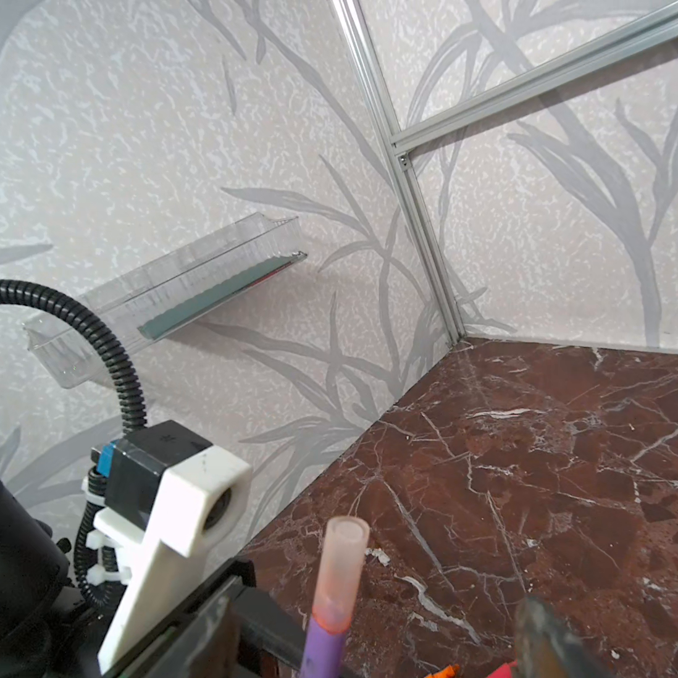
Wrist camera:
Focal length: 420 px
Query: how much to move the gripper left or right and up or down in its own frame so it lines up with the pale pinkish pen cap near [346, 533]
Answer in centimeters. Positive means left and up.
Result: [0.7, -2.7]
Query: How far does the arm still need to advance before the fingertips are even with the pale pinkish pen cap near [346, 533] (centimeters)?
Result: 4.7
